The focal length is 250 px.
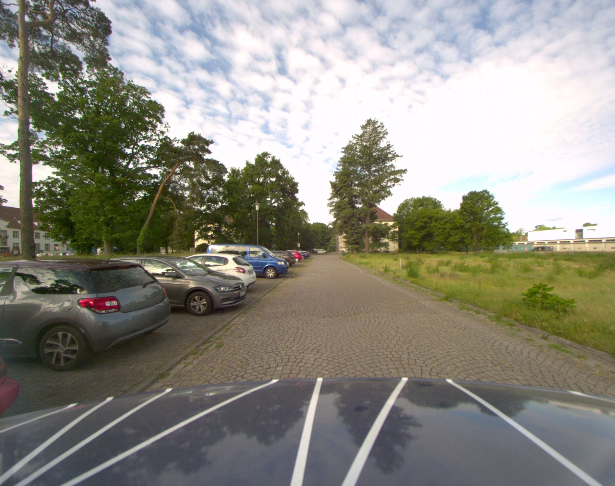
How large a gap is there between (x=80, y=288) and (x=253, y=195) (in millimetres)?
67921

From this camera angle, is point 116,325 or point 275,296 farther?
point 275,296

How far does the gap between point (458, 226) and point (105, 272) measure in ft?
169

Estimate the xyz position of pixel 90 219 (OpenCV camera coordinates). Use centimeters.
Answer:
(-3008, -315, 3702)

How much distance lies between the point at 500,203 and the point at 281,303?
157 feet

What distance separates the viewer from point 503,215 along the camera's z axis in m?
39.7

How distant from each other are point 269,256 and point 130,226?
1402 inches

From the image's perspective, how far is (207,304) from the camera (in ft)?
20.2

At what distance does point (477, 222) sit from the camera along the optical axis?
41503mm

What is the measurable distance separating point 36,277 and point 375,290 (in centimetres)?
947

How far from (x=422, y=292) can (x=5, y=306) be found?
10.5m

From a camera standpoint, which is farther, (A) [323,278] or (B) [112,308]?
(A) [323,278]

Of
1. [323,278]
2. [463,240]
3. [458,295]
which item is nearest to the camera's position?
[458,295]

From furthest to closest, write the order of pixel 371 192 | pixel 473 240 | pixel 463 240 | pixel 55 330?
pixel 371 192 → pixel 463 240 → pixel 473 240 → pixel 55 330

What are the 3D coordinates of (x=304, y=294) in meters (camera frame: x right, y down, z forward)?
(-0.07, 1.96, 9.43)

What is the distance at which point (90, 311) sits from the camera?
11.5 ft

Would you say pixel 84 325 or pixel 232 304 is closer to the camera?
pixel 84 325

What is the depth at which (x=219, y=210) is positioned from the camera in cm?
5313

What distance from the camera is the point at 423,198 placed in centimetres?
7374

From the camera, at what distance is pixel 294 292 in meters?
10.1

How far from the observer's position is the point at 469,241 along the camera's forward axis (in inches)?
1613

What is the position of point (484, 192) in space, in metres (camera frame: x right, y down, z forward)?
(30.35, -8.59, 41.69)

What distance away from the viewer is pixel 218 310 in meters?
6.16
